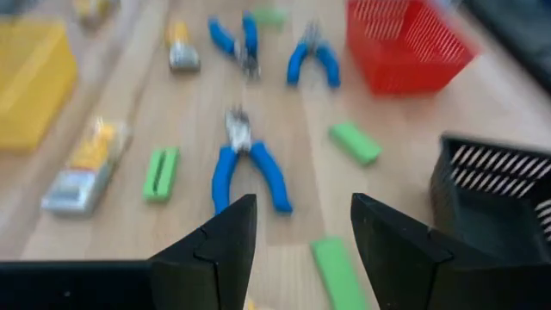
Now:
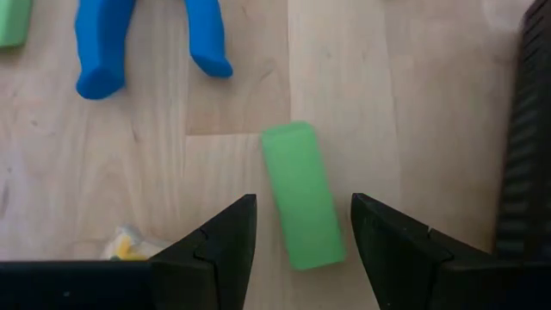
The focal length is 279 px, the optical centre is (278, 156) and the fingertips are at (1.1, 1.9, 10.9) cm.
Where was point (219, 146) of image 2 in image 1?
[287, 253]
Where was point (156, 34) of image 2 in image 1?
[245, 188]
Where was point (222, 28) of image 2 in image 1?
[284, 183]
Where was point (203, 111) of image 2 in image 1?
[276, 232]
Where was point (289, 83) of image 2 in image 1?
[322, 213]
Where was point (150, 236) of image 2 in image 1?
[262, 304]
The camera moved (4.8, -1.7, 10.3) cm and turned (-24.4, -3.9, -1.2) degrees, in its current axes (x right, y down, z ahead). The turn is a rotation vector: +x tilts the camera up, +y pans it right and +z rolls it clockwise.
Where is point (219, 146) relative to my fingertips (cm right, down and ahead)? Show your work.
Match in image 1: (287, 253)
Lens distortion: small
With the camera's turn undone = (287, 253) rotated by (24.4, 3.9, 1.2) degrees = (305, 131)
Parallax in x = 305 - 219 = 86 px
Pixels from centre = 305 - 278 = 27 px
Depth = (focal length * move right - pixels from centre * move ahead) / parallax = (279 * 4.8 - 27 * 10.3) / 86 = (1339.2 - 278.1) / 86 = 1061.1 / 86 = 12.3 cm
Right of the camera = (x - centre x) * depth / focal length = (219 - 278) * 12.3 / 279 = -2.6 cm
Down from the camera = (y - centre y) * depth / focal length = (146 - 156) * 12.3 / 279 = -0.4 cm
From the fingertips = (right, down, depth) - fingertips = (-2.6, -0.4, 12.3) - (1.1, 1.9, 10.9) = (-3.7, -2.3, 1.4) cm
Between the fingers? no
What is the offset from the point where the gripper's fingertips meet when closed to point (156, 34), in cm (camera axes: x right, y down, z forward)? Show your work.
Match in image 1: (245, 188)
Lens distortion: small
With the camera's turn undone = (245, 188) rotated by (24.4, 3.9, 1.2) degrees = (264, 66)
Parallax in x = 264 - 156 = 108 px
Pixels from centre = 264 - 278 = -14 px
Depth = (focal length * move right - pixels from centre * move ahead) / parallax = (279 * 4.8 - (-14) * 10.3) / 108 = (1339.2 - (-144.2)) / 108 = 1483.4 / 108 = 13.7 cm
Right of the camera = (x - centre x) * depth / focal length = (156 - 278) * 13.7 / 279 = -6.0 cm
Down from the camera = (y - centre y) * depth / focal length = (34 - 156) * 13.7 / 279 = -6.0 cm
From the fingertips = (right, down, depth) - fingertips = (-6.0, -6.0, 13.7) - (1.1, 1.9, 10.9) = (-7.1, -7.9, 2.8) cm
Between the fingers? no
